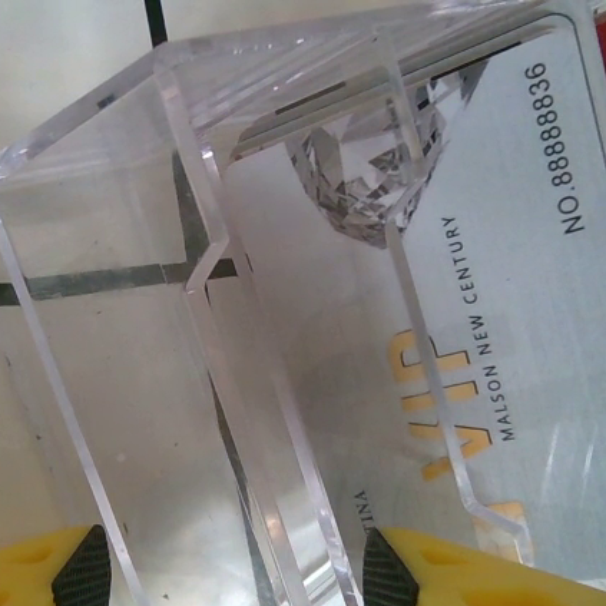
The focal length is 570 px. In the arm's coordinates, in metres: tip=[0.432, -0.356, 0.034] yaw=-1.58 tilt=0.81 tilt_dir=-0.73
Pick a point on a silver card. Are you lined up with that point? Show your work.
Silver card: at (546, 360)
Going straight down, the gripper lands at: (180, 533)
Error right in the image ≈ 0.034 m
Error up in the image ≈ 0.031 m
Image right, in the arm's axes = (cos(yaw), sin(yaw)) = (cos(-1.58), sin(-1.58)) = (-0.009, -1.000)
Image up, in the arm's axes = (-sin(yaw), cos(yaw)) = (1.000, -0.009)
Move = error right × image right + error up × image up = 0.034 × (-0.009, -1.000) + 0.031 × (1.000, -0.009) = (0.031, -0.034) m
Goal = tip + move = (0.432, -0.356) + (0.031, -0.034) = (0.463, -0.390) m
Distance to move = √(0.031² + (-0.034)²) = 0.046 m
Lined up (within 0.02 m)? 0.046 ≥ 0.02, so no
